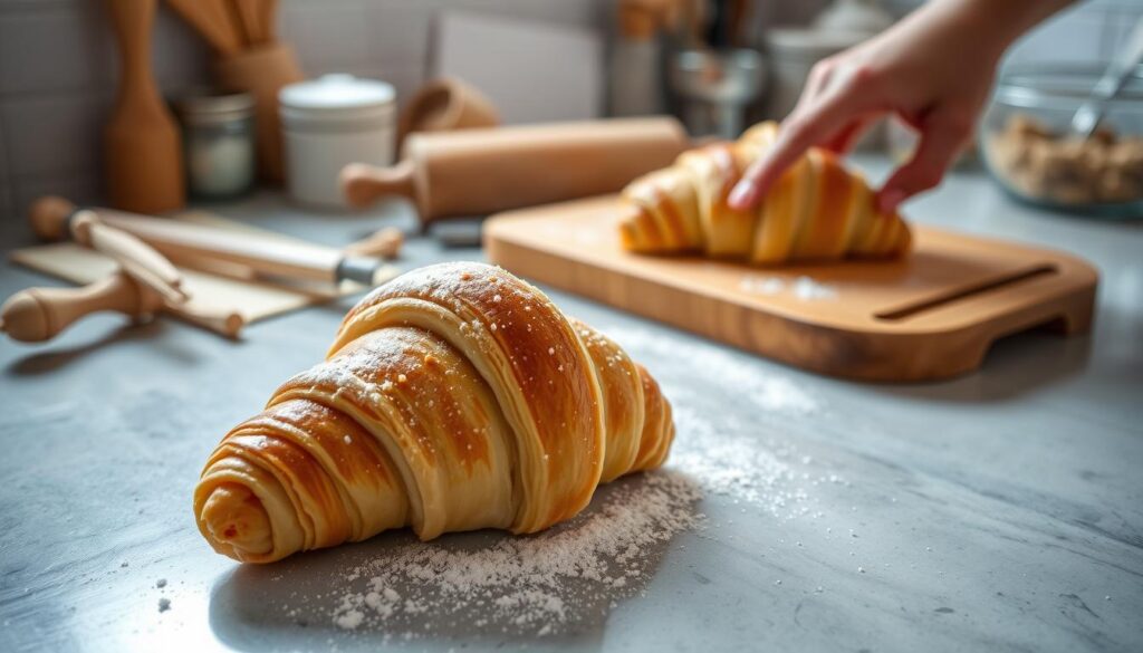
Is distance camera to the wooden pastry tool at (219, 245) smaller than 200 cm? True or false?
true

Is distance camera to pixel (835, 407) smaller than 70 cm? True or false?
false

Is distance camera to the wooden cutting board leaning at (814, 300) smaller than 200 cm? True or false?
true

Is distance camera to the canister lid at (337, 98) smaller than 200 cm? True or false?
true

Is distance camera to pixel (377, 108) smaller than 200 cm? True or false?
true

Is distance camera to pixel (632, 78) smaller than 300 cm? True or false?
true

